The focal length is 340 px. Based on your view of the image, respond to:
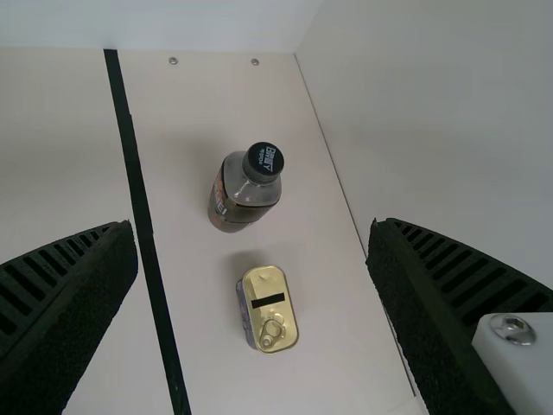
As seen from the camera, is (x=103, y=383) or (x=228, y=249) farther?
(x=228, y=249)

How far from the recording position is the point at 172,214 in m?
0.452

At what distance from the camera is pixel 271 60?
60.9cm

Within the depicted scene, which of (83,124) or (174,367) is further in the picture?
(83,124)

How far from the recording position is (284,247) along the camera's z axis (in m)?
0.492

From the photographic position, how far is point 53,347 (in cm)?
6.8

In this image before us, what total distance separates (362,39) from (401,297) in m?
0.477

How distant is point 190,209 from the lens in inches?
18.24

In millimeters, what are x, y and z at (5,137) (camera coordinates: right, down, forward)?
(-334, -86, 413)

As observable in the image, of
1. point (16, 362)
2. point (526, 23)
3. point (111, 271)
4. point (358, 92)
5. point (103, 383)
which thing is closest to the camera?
point (16, 362)

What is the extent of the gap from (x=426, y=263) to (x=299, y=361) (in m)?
0.404

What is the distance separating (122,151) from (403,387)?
51.5 cm

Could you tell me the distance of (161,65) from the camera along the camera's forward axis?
525 mm

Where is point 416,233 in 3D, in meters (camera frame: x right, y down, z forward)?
(0.042, 0.008, 0.101)

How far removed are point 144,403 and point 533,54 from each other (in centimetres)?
51.7

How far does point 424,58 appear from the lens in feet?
1.293

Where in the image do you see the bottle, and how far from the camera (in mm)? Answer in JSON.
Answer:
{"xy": [244, 194], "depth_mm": 357}

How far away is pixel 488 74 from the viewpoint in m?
0.333
